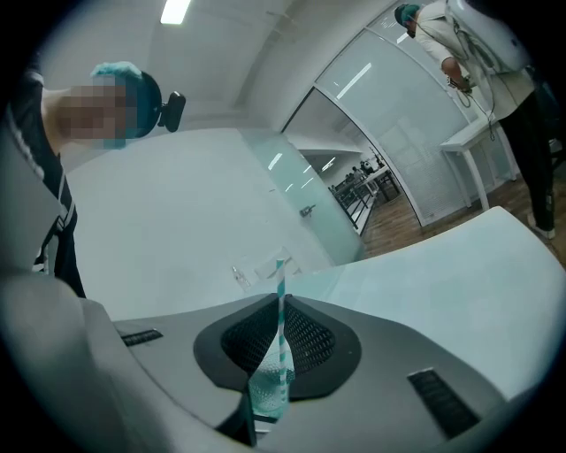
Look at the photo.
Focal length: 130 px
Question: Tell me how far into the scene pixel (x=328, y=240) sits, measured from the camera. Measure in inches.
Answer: Roughly 57.2 in.

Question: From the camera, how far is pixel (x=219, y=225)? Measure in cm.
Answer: Roughly 96.4 cm.

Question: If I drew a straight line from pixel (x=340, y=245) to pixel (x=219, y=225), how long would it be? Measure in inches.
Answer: Roughly 51.9 in.

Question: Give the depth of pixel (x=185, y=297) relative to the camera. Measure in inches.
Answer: Roughly 26.2 in.

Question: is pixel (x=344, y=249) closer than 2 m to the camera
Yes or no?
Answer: Yes.

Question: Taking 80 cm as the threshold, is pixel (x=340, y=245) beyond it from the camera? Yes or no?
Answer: Yes.

